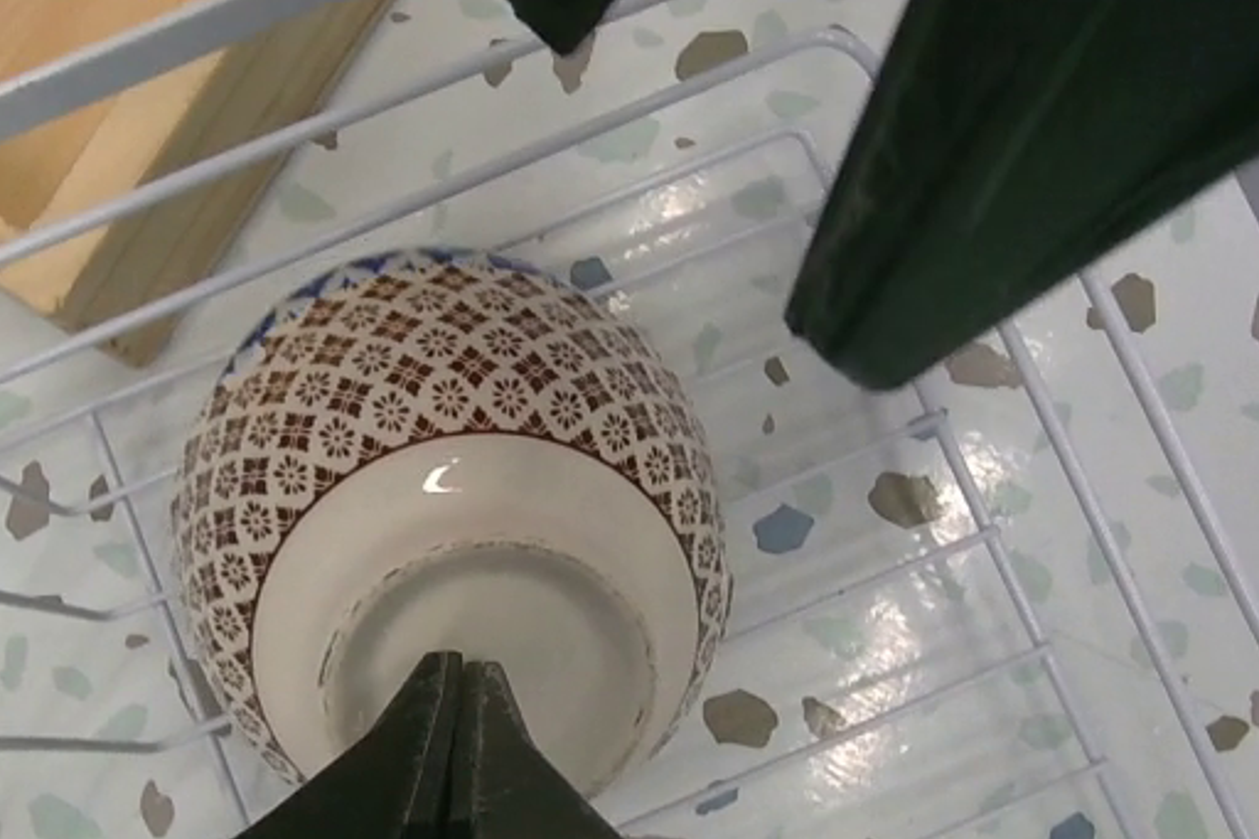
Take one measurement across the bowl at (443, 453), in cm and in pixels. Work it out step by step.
True size ≈ 9.7 cm
Opposite edges: (175, 504), (721, 531)
Size in the image = √((721 - 175)² + (531 - 504)²) = 547 px
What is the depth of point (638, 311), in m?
0.255
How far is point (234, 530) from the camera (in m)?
0.154
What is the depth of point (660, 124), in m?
0.259
